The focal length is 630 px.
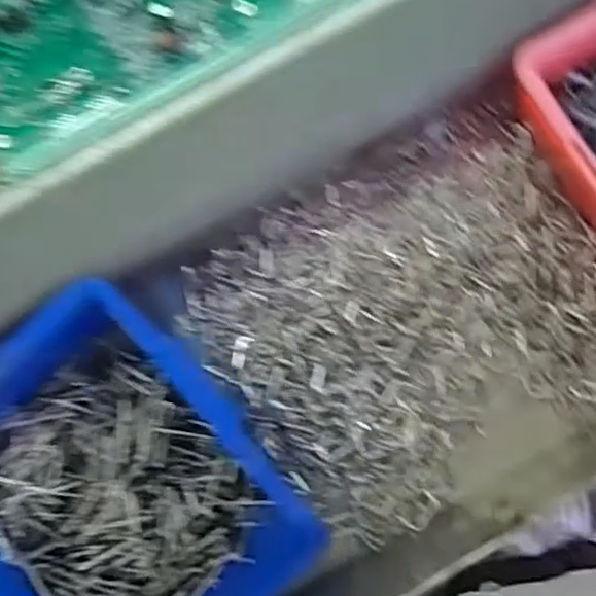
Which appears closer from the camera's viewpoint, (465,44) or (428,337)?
(465,44)

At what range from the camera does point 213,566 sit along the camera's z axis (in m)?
0.26

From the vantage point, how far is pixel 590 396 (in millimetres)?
275

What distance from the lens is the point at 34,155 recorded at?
0.24 m

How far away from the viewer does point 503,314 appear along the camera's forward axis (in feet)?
0.89

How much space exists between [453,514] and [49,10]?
270 millimetres

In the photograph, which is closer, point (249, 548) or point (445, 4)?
point (445, 4)

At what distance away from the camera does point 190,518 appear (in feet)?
0.89

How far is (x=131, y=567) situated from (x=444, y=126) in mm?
223

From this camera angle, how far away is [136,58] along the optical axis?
0.24 m

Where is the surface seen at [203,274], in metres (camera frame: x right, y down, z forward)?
(-0.042, -0.011, 0.282)

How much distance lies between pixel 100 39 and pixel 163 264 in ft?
0.33

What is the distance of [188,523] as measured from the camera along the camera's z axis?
269mm

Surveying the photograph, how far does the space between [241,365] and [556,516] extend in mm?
166

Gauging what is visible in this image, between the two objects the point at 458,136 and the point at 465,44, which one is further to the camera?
the point at 458,136

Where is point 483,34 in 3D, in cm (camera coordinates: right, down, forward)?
(7.2, -10.2, 23.1)

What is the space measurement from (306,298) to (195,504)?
0.309 ft

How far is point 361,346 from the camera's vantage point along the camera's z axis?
0.887 feet

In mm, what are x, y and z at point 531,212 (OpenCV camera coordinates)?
(103, -38, 270)

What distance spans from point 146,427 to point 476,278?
0.15m

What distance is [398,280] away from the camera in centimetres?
27.4
